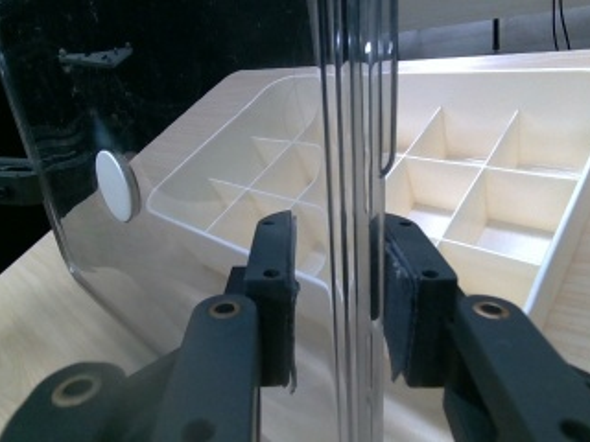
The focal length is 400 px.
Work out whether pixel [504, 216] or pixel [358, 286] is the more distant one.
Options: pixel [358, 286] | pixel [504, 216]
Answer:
pixel [504, 216]
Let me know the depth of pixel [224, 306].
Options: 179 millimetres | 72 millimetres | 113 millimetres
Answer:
72 millimetres
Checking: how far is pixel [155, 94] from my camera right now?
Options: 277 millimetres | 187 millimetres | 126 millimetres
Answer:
187 millimetres
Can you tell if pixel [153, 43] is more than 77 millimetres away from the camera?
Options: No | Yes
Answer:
Yes
